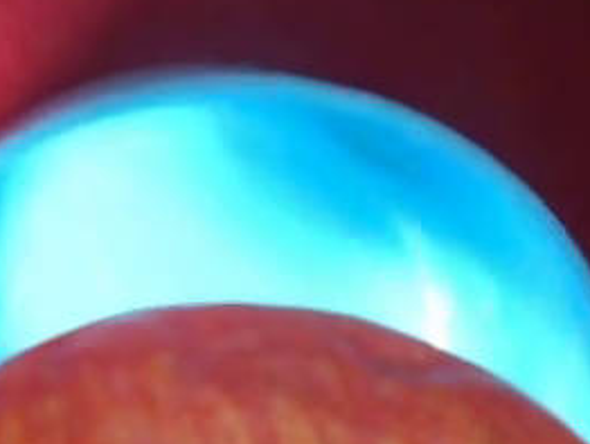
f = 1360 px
How far does the bowl near 206,210 lie from the point of view of this shot?
A. 66.0 centimeters B. 38.1 centimeters C. 114.0 centimeters D. 22.1 centimeters
=> D. 22.1 centimeters
The spot at 374,300 is how far from the camera?
A. 22.8 centimeters B. 7.4 centimeters C. 40.1 centimeters D. 13.0 centimeters
=> A. 22.8 centimeters
How far does the camera sit from the spot at 552,89?
A. 39.4 centimeters B. 23.7 centimeters
=> B. 23.7 centimeters
Check: the spot at 318,203 nearer than 10 centimeters to camera?
A. Yes B. No
=> B. No
